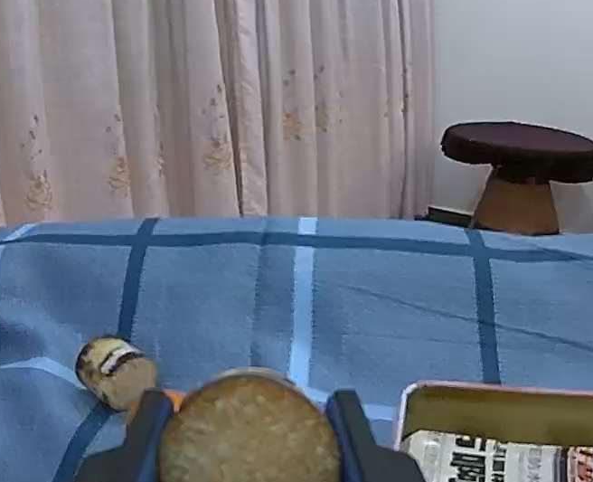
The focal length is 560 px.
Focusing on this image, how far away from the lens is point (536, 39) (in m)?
2.194

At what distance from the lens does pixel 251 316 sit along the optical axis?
30.9 cm

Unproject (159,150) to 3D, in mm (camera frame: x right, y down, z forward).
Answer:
(-336, -226, 1332)

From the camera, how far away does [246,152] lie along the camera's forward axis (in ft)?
5.029

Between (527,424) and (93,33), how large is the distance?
1146 millimetres

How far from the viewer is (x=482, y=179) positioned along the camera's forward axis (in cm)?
248.2

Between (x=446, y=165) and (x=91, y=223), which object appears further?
(x=446, y=165)

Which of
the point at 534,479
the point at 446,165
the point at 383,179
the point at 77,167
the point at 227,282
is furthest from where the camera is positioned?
the point at 446,165

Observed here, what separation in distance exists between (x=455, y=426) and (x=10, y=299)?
0.275 meters

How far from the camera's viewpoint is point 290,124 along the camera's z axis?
1.697 meters

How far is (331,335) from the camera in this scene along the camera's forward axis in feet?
0.977

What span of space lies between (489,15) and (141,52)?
5.700 feet

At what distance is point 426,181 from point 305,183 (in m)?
0.955

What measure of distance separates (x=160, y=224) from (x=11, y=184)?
836 millimetres

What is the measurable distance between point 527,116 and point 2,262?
2.436m

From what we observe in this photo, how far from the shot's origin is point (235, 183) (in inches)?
60.96

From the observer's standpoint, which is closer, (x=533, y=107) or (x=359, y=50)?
(x=359, y=50)

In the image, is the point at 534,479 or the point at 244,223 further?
the point at 244,223

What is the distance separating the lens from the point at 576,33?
207.5 cm

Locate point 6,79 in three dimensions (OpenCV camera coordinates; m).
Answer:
(-0.567, -0.331, 0.962)

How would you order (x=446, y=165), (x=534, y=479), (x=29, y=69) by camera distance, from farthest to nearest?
1. (x=446, y=165)
2. (x=29, y=69)
3. (x=534, y=479)

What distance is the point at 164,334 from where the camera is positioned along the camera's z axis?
0.999ft

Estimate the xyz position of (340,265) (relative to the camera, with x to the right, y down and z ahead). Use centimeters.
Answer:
(2.5, 1.4, 31.7)
